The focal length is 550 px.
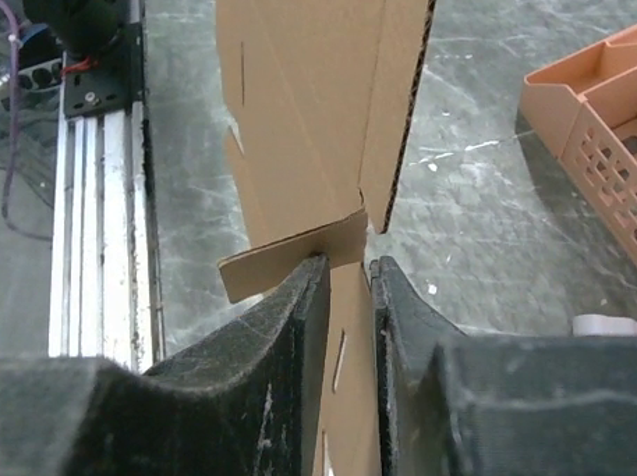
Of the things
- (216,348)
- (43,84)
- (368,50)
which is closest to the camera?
(216,348)

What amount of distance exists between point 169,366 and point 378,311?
0.135 ft

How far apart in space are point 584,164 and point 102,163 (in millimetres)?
447

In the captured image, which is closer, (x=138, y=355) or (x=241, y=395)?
(x=241, y=395)

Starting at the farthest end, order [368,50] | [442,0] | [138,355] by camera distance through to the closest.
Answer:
[442,0] → [138,355] → [368,50]

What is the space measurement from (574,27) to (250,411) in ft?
1.824

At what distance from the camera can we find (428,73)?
51.7 cm

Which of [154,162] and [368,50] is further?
[154,162]

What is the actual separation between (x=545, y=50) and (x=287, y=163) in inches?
14.81

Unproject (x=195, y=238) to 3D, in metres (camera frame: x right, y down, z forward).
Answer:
(-0.108, 0.000, 0.500)

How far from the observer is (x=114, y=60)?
590 mm

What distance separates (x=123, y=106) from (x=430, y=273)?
35.8cm

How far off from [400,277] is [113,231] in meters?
0.442

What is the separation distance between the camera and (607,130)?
36.2 cm

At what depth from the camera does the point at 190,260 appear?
492 millimetres

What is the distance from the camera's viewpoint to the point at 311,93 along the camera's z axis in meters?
0.190

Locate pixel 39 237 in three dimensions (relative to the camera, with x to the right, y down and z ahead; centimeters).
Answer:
(-26.2, -0.2, 54.4)

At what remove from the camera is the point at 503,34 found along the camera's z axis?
0.517m

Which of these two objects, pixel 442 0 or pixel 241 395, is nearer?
pixel 241 395

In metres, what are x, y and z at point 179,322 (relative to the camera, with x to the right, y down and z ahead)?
(-0.114, 0.069, 0.473)

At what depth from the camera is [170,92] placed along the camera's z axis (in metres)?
0.573

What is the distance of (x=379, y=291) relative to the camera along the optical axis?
119 millimetres

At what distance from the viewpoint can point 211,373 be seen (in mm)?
78
